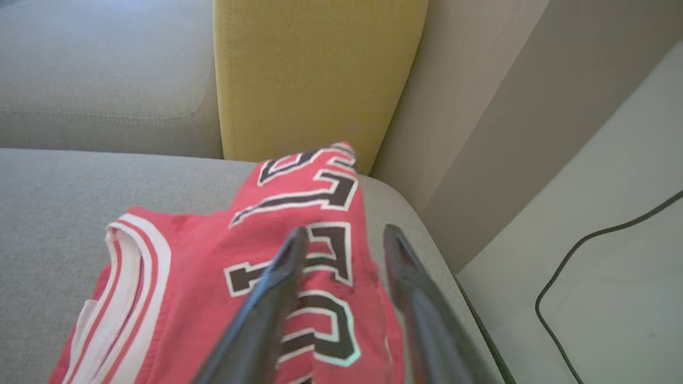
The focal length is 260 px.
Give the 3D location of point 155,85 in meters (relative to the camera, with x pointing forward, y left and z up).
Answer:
(0.470, 0.342, 0.233)

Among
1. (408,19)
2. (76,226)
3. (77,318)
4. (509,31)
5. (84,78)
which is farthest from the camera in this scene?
(84,78)

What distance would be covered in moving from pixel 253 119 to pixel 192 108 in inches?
5.95

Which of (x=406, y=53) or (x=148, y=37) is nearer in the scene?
(x=406, y=53)

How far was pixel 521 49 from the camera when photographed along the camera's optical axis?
0.261 metres

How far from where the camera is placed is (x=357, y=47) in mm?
368

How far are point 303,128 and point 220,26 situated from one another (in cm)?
17.6

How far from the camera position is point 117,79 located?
0.444m

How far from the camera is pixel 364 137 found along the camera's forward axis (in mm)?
484

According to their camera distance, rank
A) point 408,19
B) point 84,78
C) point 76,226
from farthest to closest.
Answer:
1. point 84,78
2. point 408,19
3. point 76,226

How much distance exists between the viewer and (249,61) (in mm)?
362

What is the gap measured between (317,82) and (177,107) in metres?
0.269

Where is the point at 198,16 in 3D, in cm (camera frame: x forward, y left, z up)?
(78.9, 44.4, 60.7)

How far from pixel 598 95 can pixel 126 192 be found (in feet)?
1.816

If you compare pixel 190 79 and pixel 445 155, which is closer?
pixel 445 155

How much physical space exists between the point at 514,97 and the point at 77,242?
0.451 metres

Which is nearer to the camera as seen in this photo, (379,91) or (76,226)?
(76,226)

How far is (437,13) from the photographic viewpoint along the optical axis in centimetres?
37.8

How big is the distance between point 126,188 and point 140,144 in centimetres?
22.8

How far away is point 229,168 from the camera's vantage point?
343 mm

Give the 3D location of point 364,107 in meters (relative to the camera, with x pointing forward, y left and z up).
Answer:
(0.438, -0.037, 0.176)

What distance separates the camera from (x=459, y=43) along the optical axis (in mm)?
339

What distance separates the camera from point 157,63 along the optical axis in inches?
20.44
